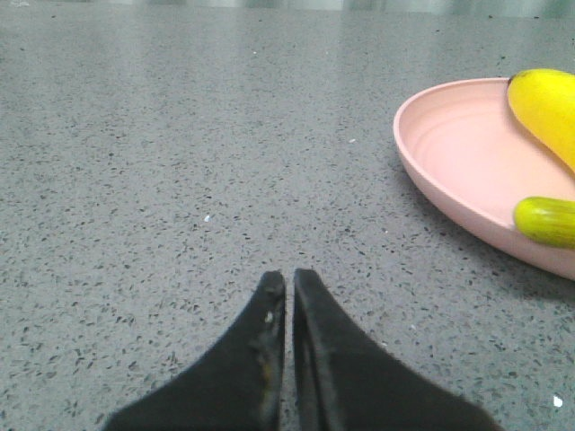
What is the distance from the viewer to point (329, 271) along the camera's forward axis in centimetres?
19.1

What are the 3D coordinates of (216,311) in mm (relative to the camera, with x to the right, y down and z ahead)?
(-27, 44, 171)

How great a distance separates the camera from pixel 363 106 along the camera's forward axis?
34.5 centimetres

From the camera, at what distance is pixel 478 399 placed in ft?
0.475

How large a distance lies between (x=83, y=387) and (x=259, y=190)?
12.7cm

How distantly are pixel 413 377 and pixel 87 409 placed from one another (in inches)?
4.53

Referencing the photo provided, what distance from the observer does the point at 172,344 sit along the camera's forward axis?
15.8cm

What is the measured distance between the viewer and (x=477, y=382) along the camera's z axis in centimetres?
15.0

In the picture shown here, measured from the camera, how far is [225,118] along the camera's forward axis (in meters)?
0.320

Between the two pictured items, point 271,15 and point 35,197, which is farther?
point 271,15

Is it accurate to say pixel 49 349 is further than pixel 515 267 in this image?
No

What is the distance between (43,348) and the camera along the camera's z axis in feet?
0.510

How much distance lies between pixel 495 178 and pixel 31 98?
0.328 meters

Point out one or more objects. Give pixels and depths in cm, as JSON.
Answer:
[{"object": "plate", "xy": [459, 153], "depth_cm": 27.5}]

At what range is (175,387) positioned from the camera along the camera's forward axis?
62 millimetres

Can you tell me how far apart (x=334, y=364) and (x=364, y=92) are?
1.068 feet

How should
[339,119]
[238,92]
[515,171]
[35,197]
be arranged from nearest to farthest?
[35,197] < [515,171] < [339,119] < [238,92]

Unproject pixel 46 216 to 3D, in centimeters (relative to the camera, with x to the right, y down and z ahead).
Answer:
(-11.8, 0.9, 21.7)
